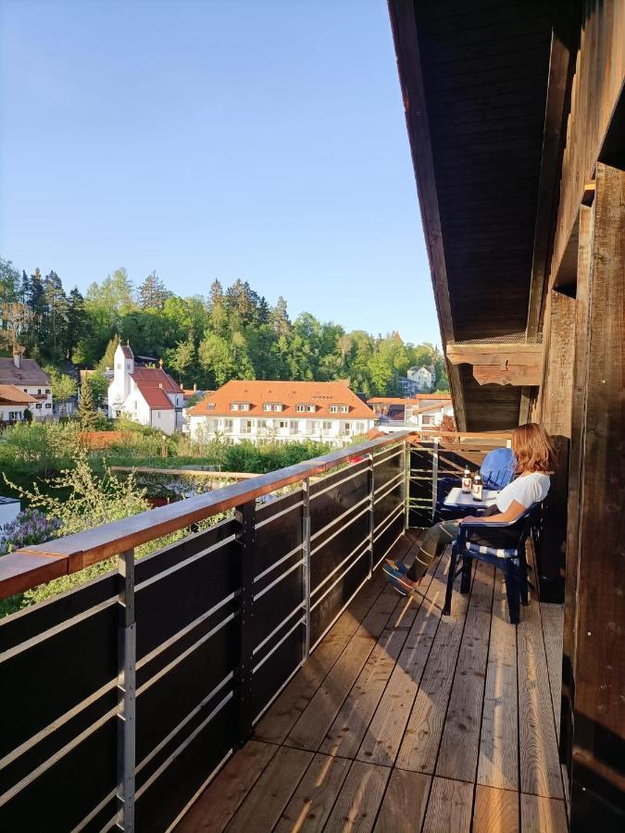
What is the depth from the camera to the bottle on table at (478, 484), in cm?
471.9
